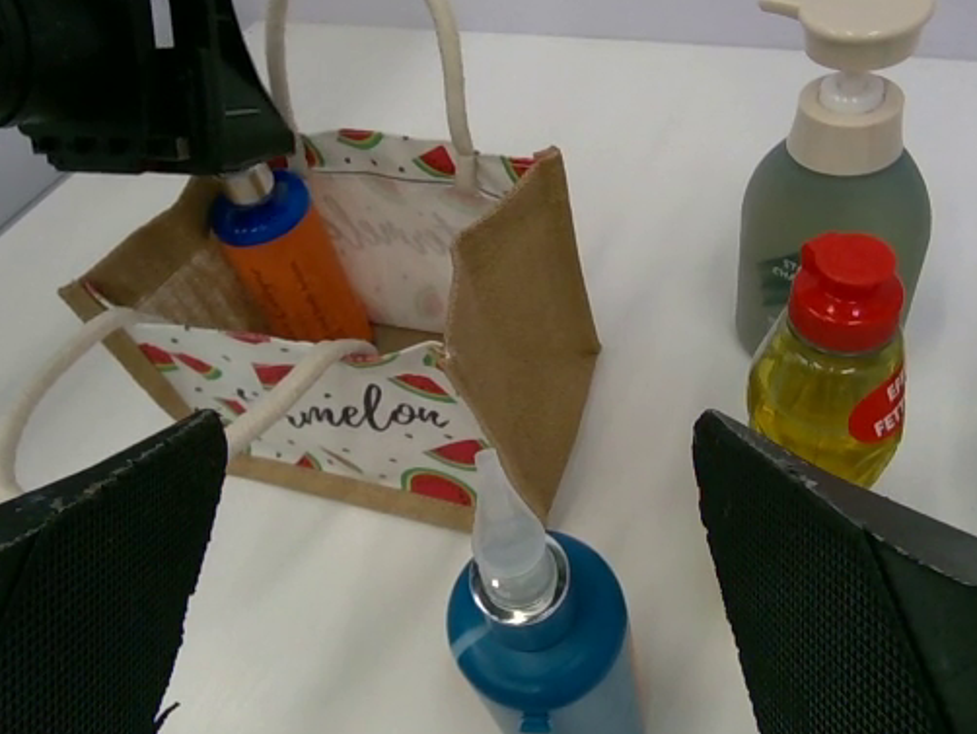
<question>From fingertips to the blue bottle located at column 538, row 604, what's the distance?</question>
<answer>roughly 86 mm</answer>
<question>How far is the orange bottle located at column 269, row 228 beyond where the jaws currently end, along the gripper axis?</question>
<answer>About 214 mm.</answer>
<question>Where does the orange bottle located at column 269, row 228 sit laterally compared with the fingertips?</question>
<answer>Something like 104 mm to the left.</answer>
<question>Can you tell which is nearer the fingertips, the canvas bag located at column 471, row 234 or the grey-green pump bottle located at column 845, row 174?</question>
<answer>the canvas bag</answer>
